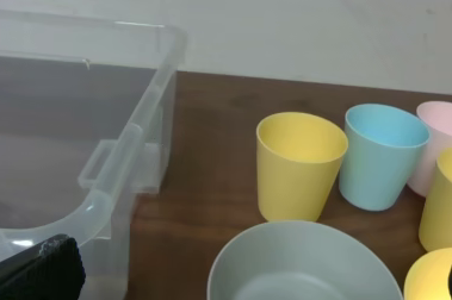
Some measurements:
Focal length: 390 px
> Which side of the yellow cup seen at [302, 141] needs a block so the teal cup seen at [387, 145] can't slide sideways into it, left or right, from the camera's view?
Right
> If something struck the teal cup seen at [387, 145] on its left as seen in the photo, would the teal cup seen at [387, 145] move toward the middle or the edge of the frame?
The edge
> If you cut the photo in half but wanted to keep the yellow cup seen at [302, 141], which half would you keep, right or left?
Right
